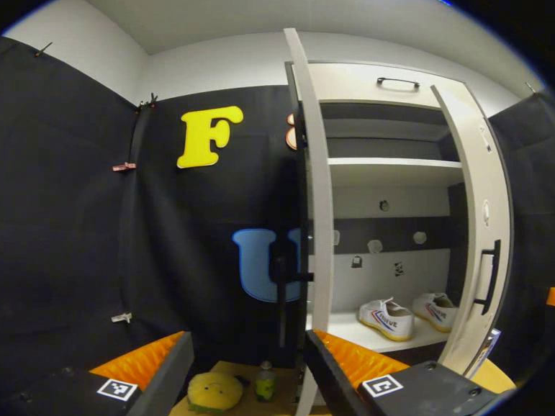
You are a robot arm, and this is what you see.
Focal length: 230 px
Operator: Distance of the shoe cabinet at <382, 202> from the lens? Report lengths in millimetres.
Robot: approximately 686 mm
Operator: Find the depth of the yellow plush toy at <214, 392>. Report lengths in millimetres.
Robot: approximately 433 mm
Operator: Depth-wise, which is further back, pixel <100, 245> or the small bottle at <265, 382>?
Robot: pixel <100, 245>
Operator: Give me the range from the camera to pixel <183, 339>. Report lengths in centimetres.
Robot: approximately 12 cm
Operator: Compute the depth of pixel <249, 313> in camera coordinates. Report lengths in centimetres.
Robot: approximately 84 cm
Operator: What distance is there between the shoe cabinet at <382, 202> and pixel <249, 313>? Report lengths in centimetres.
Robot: approximately 69 cm
